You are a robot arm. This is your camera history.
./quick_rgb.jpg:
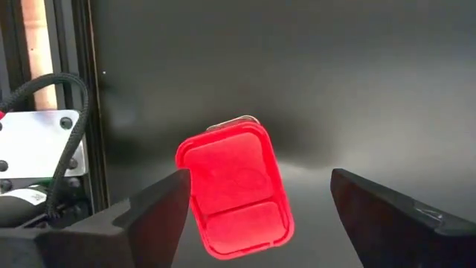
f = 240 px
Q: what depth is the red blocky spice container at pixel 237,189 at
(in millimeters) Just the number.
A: 120
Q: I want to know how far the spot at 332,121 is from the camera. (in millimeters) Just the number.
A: 195
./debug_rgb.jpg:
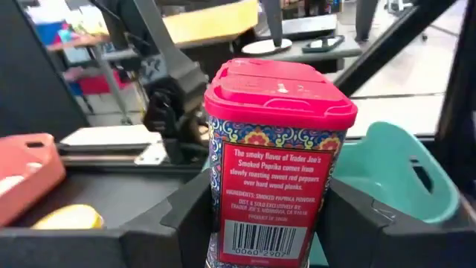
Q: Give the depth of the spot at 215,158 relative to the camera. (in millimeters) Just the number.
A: 75
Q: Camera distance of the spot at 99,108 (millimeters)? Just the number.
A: 3079
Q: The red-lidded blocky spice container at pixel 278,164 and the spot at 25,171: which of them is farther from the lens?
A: spot at 25,171
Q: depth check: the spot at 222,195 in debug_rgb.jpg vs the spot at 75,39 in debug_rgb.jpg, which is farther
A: spot at 75,39 in debug_rgb.jpg
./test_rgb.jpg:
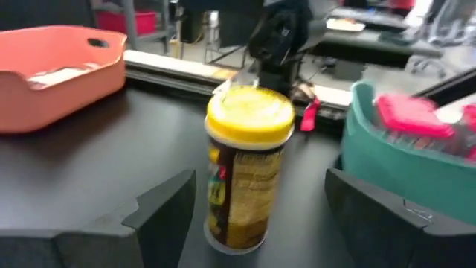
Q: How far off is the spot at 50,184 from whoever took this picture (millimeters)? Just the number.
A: 208
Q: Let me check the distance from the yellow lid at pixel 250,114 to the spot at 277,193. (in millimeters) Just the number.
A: 119
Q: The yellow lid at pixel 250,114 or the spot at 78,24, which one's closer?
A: yellow lid at pixel 250,114
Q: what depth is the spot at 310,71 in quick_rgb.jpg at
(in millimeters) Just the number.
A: 191
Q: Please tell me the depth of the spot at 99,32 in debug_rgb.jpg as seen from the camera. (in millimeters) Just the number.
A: 2417
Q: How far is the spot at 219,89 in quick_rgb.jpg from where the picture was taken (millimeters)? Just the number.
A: 195
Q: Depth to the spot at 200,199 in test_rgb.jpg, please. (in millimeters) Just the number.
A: 208
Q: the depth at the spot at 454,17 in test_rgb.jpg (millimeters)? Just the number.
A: 3288
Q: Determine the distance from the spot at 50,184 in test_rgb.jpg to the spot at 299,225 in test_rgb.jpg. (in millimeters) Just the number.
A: 216
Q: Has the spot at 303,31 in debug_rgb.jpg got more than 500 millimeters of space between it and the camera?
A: Yep.
